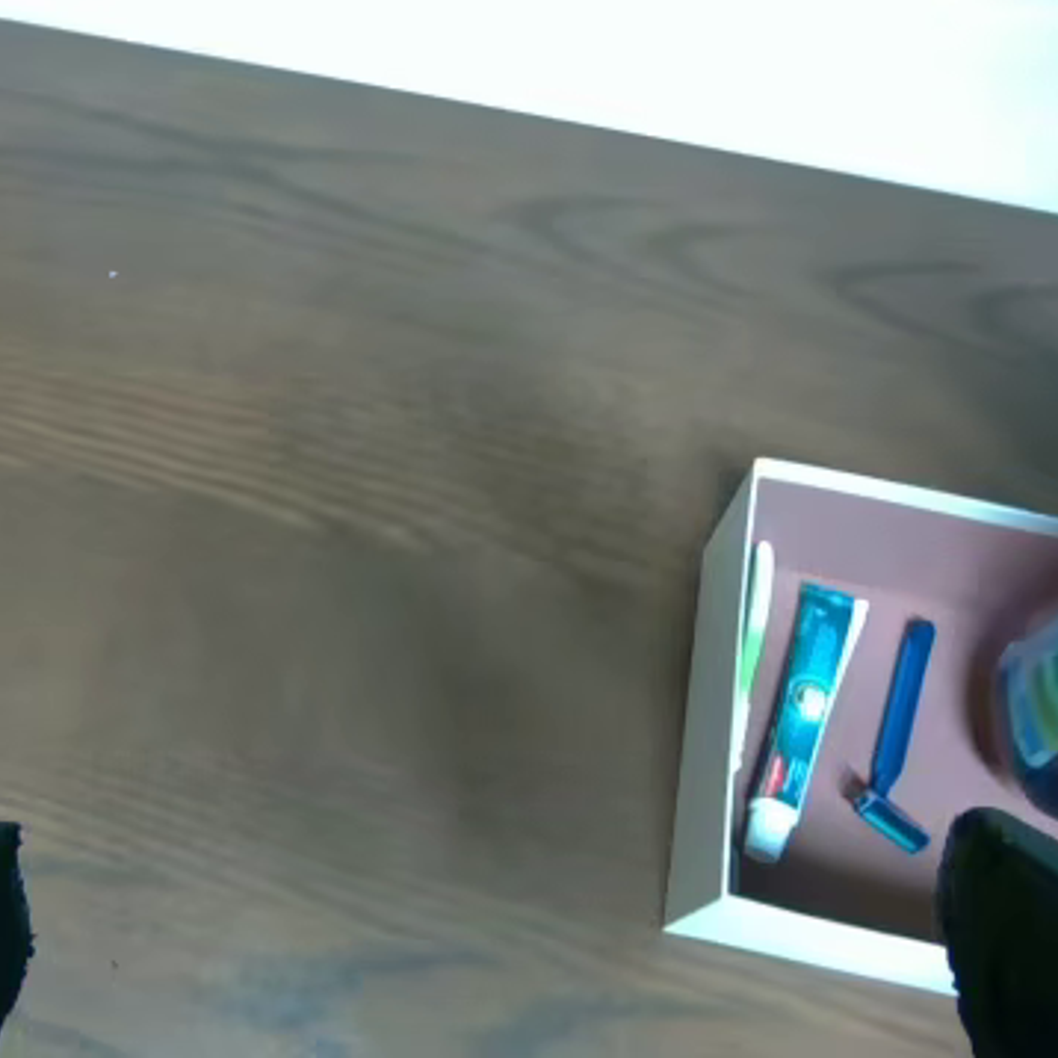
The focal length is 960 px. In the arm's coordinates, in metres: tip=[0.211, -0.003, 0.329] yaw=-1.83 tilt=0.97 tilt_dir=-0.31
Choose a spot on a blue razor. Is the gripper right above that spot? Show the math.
Blue razor: at (888, 820)
Where the gripper would land: (394, 1018)
Offset right in the image ≈ 0.218 m
Offset up in the image ≈ 0.083 m
Image right, in the arm's axes = (cos(yaw), sin(yaw)) = (cos(-1.83), sin(-1.83)) = (-0.256, -0.967)
Image up, in the arm's axes = (-sin(yaw), cos(yaw)) = (0.967, -0.256)
Move = offset right * image right + offset up * image up = 0.218 * (-0.256, -0.967) + 0.083 * (0.967, -0.256) = (0.024, -0.232) m
New position = tip + move = (0.211, -0.003) + (0.024, -0.232) = (0.235, -0.235) m
Distance to move = sqrt(0.024^2 + (-0.232)^2) = 0.233 m
Lined up (within 0.02 m)? 0.233 >= 0.02, so no
